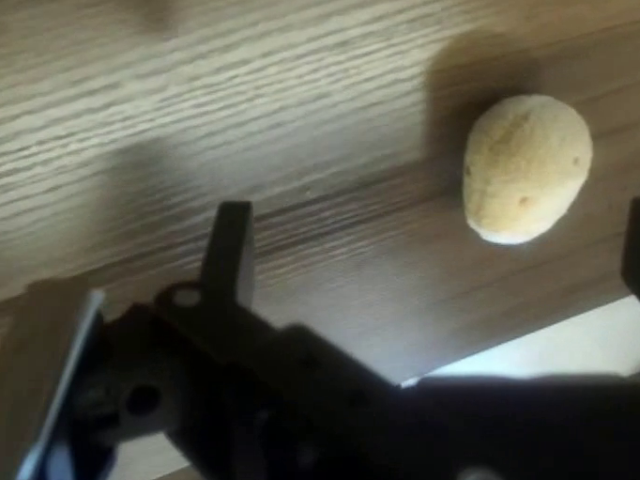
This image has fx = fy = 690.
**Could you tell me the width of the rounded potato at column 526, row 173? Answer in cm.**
It measures about 4.0 centimeters.

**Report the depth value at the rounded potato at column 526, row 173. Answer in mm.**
It's 207 millimeters away.

